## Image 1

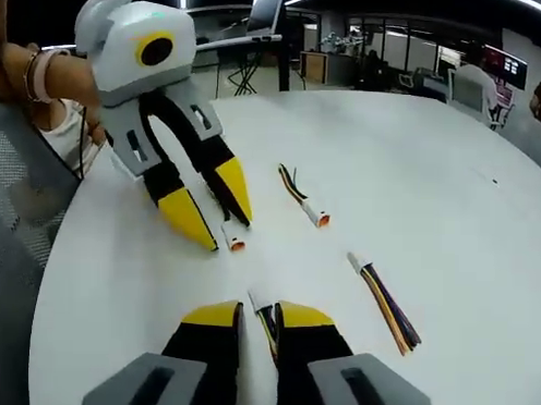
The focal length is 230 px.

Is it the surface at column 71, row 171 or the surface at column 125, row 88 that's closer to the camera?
surface at column 125, row 88

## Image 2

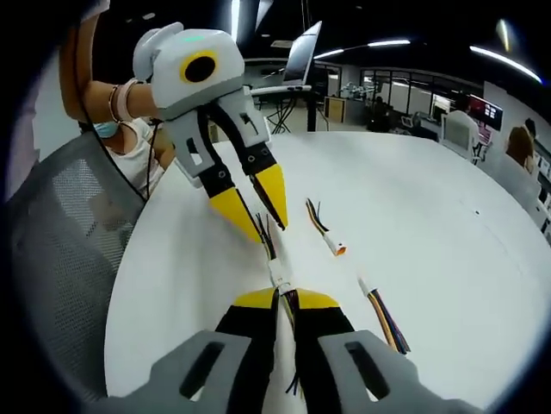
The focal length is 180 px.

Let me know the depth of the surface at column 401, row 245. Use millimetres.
170

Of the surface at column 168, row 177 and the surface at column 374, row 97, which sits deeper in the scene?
surface at column 374, row 97

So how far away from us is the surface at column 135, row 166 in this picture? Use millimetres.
449

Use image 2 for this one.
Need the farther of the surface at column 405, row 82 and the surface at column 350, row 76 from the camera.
surface at column 350, row 76

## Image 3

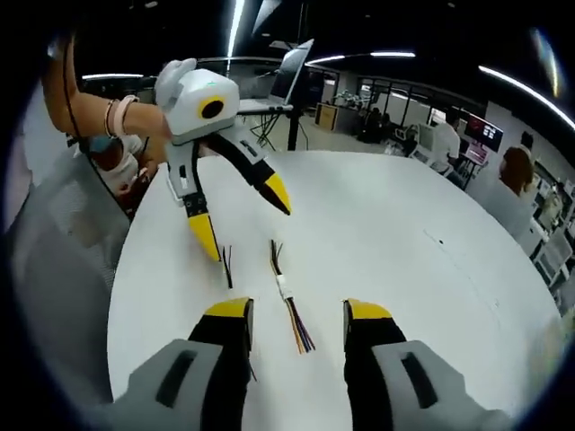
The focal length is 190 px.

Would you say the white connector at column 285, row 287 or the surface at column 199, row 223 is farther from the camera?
white connector at column 285, row 287

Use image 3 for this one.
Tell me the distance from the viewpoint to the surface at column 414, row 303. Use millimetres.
205

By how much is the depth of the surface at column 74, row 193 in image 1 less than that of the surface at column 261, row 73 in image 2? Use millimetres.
3934

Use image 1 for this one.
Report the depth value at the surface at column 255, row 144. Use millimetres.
295

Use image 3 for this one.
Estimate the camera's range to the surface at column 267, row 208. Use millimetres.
342

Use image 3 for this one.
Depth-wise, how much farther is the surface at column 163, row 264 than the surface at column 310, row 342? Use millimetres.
48

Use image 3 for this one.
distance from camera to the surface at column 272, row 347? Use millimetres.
157

